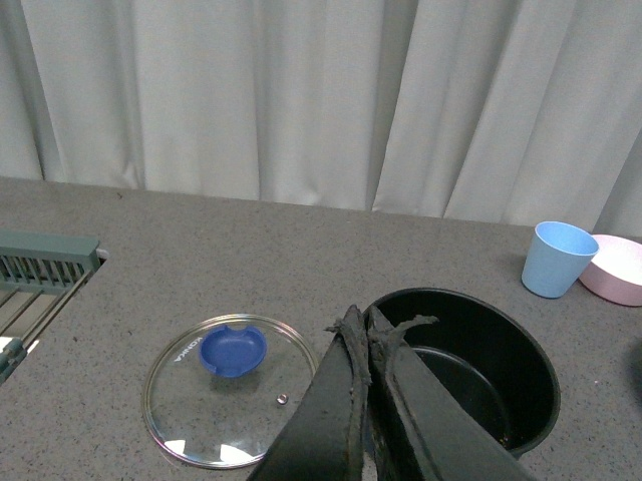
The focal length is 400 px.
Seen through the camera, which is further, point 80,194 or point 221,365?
point 80,194

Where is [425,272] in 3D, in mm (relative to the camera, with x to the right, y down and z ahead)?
(149, 36, 568)

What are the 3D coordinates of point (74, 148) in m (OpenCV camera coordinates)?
(-0.414, -0.165, 0.668)

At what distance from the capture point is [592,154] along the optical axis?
1.999ft

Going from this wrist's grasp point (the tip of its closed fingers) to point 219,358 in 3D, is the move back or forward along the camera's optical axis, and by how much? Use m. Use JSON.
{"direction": "forward", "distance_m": 0.256}

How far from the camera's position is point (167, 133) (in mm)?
647

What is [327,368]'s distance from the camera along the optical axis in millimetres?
75

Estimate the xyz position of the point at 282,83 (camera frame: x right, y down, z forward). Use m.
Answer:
(-0.057, -0.244, 0.596)

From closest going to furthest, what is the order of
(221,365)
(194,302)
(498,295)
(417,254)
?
(221,365) → (194,302) → (498,295) → (417,254)

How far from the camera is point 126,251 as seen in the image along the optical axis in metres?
0.563

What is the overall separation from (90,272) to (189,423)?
0.315 metres

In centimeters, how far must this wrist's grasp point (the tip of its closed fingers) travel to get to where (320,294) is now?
41.4

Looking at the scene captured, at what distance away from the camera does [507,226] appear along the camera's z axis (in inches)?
27.12

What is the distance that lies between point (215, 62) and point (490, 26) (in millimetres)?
384

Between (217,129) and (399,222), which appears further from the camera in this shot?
(399,222)

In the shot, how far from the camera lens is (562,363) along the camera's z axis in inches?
17.60

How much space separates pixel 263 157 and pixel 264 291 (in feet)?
0.863

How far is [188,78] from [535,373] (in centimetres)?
58.2

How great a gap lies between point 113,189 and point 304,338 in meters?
0.480

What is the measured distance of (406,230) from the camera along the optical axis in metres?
0.655

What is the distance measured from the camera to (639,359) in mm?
459

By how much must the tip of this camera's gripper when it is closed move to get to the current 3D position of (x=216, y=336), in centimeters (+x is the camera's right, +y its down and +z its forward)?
(-10.8, 6.5, 27.2)

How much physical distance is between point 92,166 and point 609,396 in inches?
31.68

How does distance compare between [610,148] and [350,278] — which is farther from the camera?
[610,148]

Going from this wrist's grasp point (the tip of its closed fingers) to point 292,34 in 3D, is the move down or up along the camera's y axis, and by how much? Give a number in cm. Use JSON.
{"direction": "up", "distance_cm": 31.5}

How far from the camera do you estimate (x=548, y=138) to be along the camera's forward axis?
61.3 cm

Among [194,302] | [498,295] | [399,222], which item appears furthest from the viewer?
[399,222]
